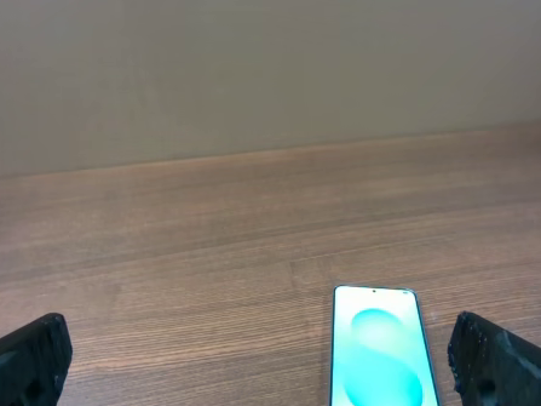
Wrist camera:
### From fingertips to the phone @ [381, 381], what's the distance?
approx 20.9 cm

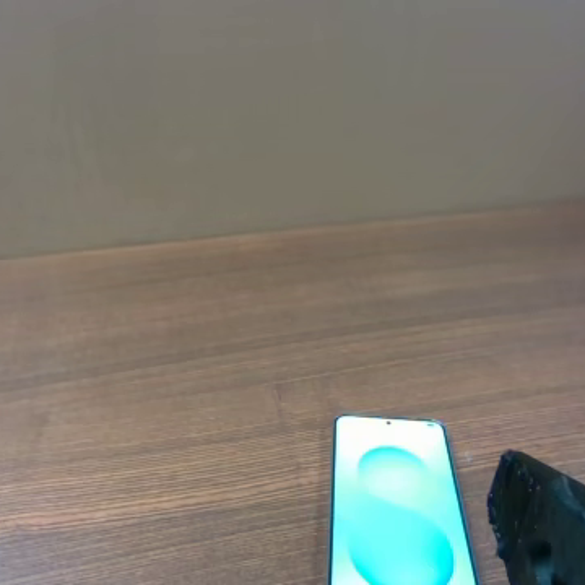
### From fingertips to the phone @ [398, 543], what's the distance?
approx 20.9 cm

